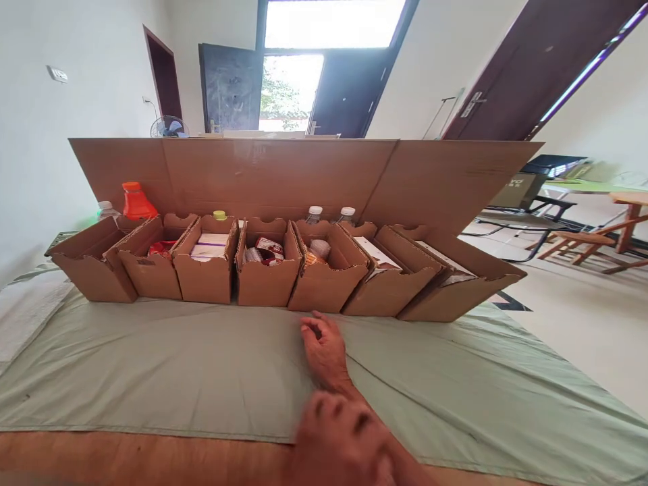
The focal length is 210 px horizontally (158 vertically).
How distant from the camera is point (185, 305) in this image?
1.380 ft

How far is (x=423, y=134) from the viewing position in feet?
13.364

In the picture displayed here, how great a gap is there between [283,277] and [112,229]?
1.606 feet

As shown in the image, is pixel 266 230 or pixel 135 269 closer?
pixel 135 269

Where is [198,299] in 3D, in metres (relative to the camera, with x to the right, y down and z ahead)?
(-0.274, 0.175, 0.425)

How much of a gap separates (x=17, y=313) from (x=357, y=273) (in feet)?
2.286

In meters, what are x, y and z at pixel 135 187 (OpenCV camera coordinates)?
(-0.452, -0.189, 0.405)

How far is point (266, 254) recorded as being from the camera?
1.706ft

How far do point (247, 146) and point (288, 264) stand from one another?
15.16 inches

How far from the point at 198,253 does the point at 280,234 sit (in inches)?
9.35

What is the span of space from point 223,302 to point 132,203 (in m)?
0.419

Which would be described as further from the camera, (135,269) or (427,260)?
(427,260)

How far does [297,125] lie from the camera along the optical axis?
754.6 cm

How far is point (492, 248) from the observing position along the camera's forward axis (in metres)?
2.801

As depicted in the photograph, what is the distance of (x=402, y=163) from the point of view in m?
0.599

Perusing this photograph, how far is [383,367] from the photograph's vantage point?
0.439 metres

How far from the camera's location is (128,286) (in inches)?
13.62

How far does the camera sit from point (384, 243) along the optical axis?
623mm

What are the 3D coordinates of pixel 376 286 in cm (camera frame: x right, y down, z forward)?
(8.5, 10.4, 45.6)

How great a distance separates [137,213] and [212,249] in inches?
10.28

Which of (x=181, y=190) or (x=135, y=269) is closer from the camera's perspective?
(x=135, y=269)
